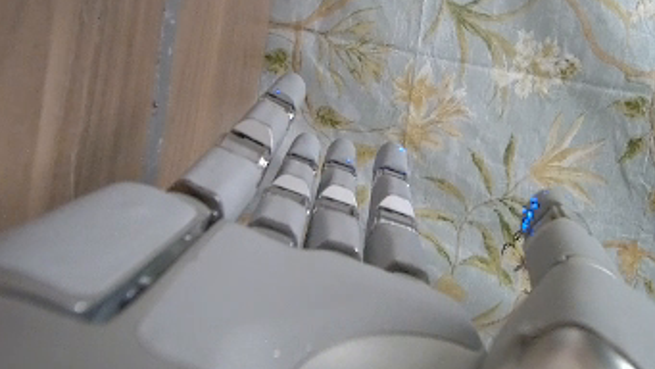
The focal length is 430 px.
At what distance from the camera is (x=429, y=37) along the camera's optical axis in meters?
0.47

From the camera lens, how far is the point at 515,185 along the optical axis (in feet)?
1.65

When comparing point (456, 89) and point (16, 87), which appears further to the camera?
point (456, 89)

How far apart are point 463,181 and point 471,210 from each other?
3.5cm

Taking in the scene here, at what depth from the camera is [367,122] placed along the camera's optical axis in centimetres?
49.2

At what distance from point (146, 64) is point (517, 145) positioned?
1.393 ft

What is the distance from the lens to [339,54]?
48.1 cm

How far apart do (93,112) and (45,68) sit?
33mm

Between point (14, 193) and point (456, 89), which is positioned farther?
point (456, 89)

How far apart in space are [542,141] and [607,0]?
0.17 meters

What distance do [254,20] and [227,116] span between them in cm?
10.1

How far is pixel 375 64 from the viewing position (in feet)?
1.58

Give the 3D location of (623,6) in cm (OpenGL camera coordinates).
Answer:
(34.4, 19.0, -45.3)

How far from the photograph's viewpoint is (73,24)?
0.16m

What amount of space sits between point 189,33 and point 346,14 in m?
0.26

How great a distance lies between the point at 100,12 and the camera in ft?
0.56

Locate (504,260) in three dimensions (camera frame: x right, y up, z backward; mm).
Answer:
(221, -87, -518)

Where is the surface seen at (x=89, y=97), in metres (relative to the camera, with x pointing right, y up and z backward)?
(-0.092, 0.032, -0.175)

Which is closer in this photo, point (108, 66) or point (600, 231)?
point (108, 66)

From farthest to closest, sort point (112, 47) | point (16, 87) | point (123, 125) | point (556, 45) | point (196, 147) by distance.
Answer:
point (556, 45) > point (196, 147) > point (123, 125) > point (112, 47) > point (16, 87)

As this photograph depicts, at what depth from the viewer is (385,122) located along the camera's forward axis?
492 mm

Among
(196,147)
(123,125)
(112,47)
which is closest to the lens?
(112,47)

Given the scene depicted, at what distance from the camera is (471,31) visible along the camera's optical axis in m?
0.47
